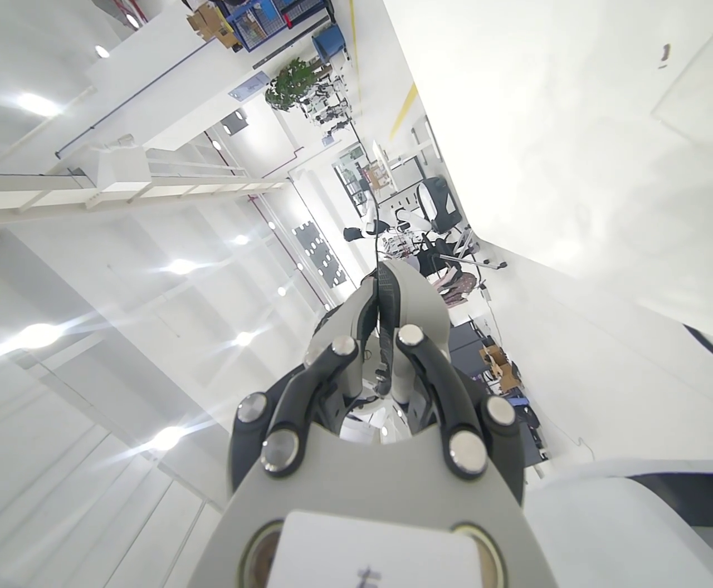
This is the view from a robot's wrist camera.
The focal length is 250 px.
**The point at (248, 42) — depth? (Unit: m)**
3.75m

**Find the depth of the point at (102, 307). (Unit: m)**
3.95m

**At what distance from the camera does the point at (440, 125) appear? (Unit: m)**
0.51m

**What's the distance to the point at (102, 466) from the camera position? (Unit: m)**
3.57m

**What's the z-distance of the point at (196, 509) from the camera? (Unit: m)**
3.95m

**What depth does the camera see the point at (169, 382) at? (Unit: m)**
4.17m

